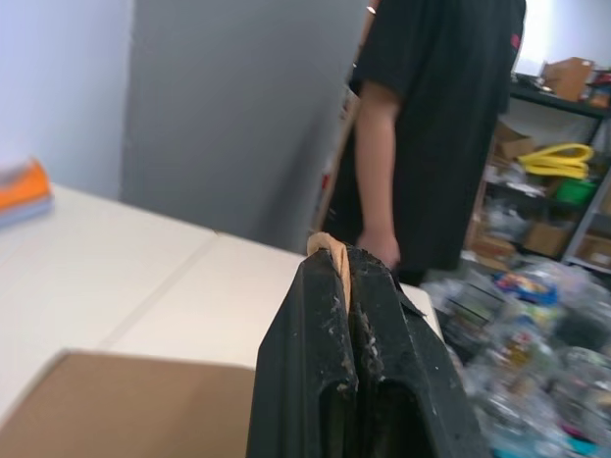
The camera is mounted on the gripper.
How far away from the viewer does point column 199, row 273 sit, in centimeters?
Looks like 55.8 cm.

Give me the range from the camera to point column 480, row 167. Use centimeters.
About 89.8 cm.

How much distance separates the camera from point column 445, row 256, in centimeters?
94.2 cm.

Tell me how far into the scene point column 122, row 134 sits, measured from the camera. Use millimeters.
964 mm, roughly.

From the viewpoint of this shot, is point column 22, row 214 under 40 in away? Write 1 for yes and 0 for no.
1

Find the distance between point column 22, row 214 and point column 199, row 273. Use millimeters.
Roughly 281 mm in a straight line.

